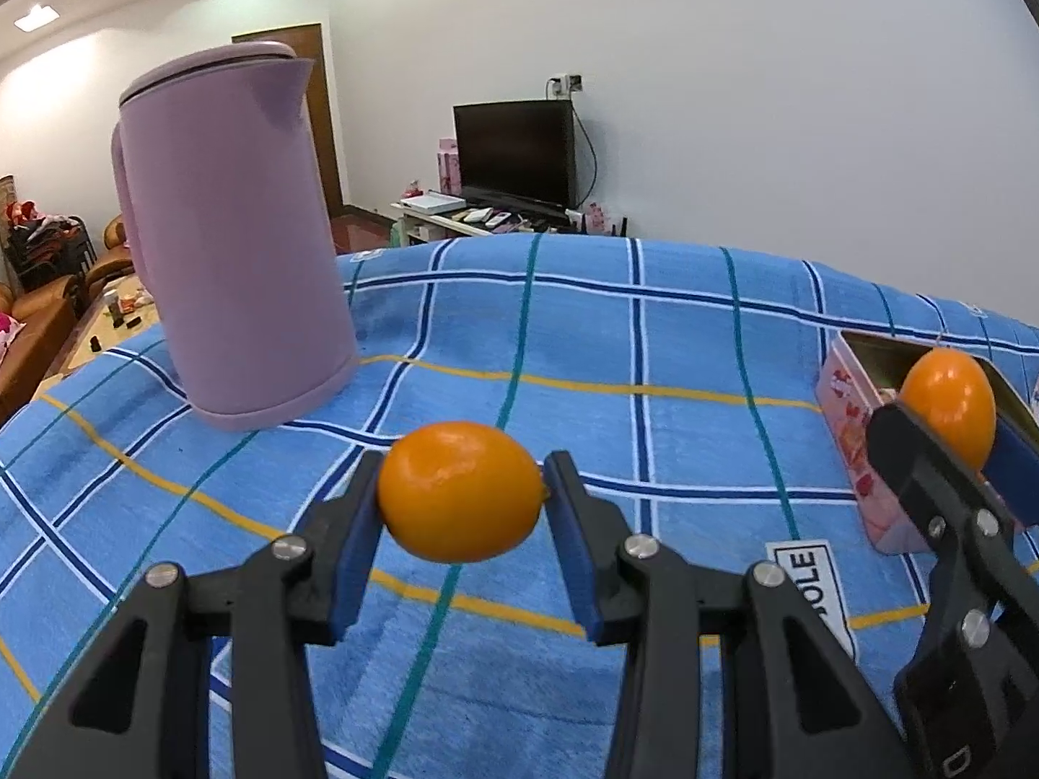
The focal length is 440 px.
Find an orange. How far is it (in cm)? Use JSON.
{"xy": [459, 488], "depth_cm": 9.1}
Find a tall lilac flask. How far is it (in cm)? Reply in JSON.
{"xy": [214, 156], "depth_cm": 18.6}
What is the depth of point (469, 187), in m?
2.110
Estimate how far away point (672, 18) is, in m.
1.028
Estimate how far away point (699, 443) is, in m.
0.216
